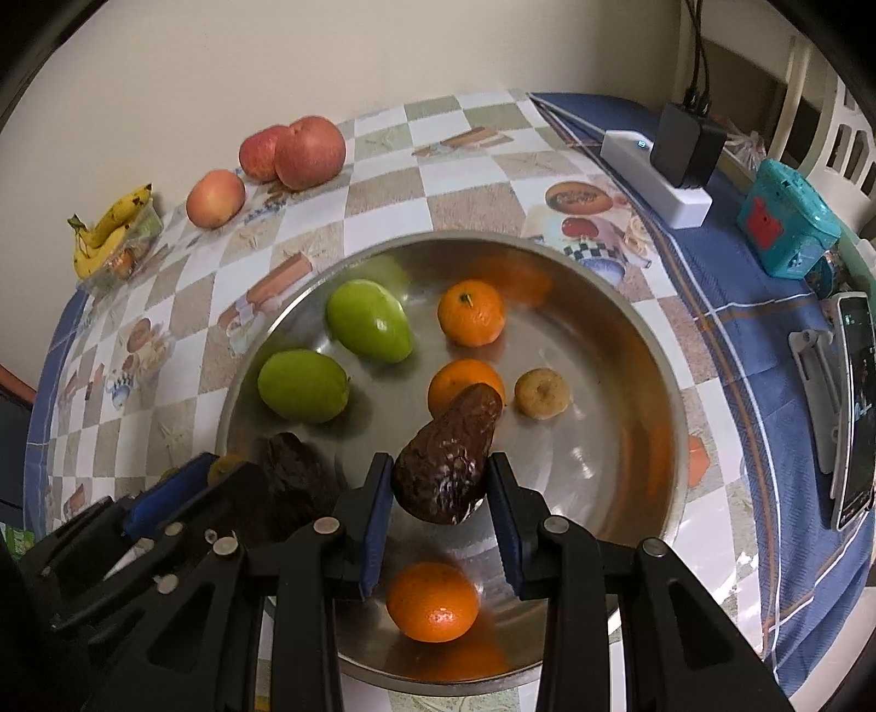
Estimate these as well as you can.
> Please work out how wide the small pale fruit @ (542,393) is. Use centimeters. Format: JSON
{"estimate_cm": 2.6}
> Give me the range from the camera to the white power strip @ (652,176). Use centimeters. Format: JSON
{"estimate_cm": 19.3}
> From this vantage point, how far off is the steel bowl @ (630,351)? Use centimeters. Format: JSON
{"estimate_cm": 14.4}
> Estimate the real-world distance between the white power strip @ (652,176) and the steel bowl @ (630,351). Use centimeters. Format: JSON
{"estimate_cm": 17.6}
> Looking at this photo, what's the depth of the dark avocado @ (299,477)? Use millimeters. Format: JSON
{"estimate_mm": 142}
